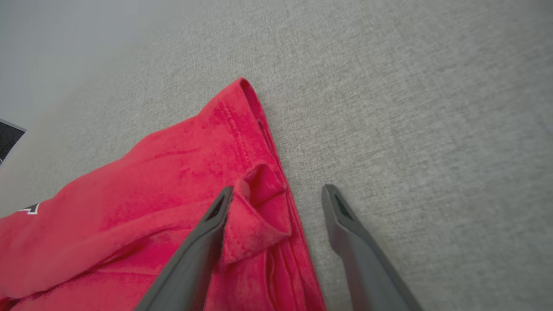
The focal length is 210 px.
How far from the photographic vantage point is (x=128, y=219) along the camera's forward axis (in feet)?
0.381

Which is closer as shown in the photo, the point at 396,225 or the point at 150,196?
the point at 396,225

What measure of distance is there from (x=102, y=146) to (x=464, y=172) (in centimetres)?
24.4

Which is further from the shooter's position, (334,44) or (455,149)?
(334,44)

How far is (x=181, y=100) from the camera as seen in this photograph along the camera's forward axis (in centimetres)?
15.2

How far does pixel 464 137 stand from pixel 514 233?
1.40 inches

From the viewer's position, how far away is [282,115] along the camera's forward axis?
11.1cm

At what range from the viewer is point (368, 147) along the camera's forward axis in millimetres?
90

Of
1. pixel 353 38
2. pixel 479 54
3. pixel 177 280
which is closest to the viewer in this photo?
pixel 177 280

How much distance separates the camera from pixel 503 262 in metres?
0.062

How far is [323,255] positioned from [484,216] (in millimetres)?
56

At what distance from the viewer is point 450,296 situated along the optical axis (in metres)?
0.064

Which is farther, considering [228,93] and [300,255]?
[228,93]

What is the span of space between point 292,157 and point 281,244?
4.0 cm

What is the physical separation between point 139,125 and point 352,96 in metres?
0.157

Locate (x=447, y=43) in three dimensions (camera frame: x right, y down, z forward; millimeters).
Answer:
(74, -57, 90)

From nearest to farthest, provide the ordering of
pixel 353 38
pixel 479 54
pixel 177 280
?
pixel 177 280 → pixel 479 54 → pixel 353 38

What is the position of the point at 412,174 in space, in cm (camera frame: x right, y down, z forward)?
(5.1, 0.1, 8.0)

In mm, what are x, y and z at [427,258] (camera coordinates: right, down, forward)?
(50, 28, 70)

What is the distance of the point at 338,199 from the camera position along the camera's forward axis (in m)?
0.084

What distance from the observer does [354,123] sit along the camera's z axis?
95 mm

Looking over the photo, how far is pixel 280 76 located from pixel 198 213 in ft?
0.285

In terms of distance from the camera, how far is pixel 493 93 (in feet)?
0.255
